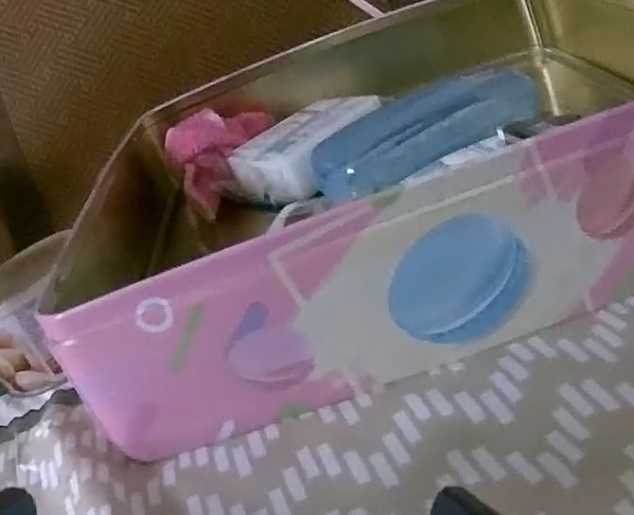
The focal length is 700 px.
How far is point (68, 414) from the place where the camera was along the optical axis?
0.954 feet

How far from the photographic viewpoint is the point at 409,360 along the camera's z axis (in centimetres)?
23.6

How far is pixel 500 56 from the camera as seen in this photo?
0.48 meters

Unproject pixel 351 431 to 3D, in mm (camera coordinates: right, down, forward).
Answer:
(12, 57, 228)

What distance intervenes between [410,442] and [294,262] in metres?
0.07

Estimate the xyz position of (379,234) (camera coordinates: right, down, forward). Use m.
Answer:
(0.019, -0.007, 0.216)

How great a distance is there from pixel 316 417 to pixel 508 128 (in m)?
0.18

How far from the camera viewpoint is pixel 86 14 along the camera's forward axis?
0.49m

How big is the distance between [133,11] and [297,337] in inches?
14.39

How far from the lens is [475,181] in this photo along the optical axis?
211 mm

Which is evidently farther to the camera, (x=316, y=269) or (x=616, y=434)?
(x=316, y=269)

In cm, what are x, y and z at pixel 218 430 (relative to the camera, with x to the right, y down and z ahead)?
(-3.5, 6.1, 24.5)

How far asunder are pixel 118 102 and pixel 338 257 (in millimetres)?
356

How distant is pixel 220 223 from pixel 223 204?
2.2 centimetres

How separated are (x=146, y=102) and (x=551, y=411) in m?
0.41

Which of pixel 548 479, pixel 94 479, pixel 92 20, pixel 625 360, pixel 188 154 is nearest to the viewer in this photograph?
pixel 548 479

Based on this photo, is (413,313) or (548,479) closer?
(548,479)

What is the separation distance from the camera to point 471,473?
193mm

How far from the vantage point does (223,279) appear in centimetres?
21.9

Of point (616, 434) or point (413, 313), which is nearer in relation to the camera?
point (616, 434)

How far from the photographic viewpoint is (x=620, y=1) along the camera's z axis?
335 mm

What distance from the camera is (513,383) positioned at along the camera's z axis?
21.8cm

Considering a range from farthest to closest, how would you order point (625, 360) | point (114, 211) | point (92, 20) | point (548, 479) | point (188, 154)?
point (92, 20)
point (188, 154)
point (114, 211)
point (625, 360)
point (548, 479)
